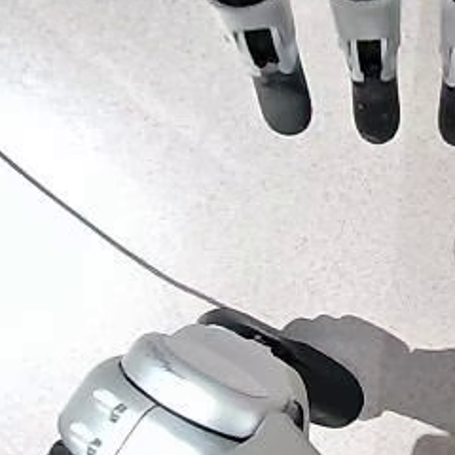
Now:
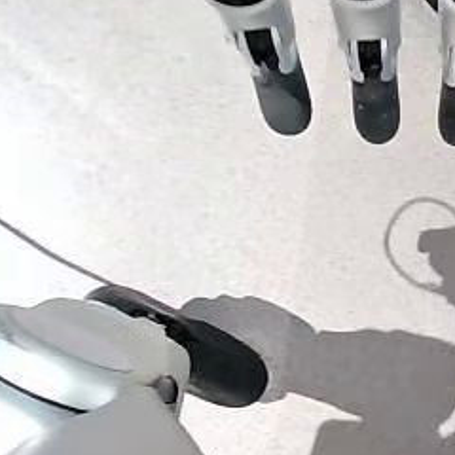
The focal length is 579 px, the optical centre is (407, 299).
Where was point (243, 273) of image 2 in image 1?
[340, 295]
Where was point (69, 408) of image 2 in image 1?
[222, 435]
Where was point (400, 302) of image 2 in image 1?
out of view
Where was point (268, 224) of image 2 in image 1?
[362, 246]
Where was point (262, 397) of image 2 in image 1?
[359, 415]
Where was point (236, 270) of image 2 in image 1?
[333, 291]
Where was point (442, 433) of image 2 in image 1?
out of view
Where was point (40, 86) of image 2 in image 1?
[156, 124]
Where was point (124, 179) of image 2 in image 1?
[230, 208]
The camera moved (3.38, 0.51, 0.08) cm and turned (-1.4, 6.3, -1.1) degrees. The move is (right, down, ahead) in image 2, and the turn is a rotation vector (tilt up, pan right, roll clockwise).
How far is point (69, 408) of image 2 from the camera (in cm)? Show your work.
In image 1: (222, 435)
Lens distortion: too large to triangulate
Depth ≈ 26.4 cm
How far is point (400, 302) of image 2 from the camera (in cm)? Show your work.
In image 1: out of view, so can't triangulate
Depth ≈ 74.9 cm
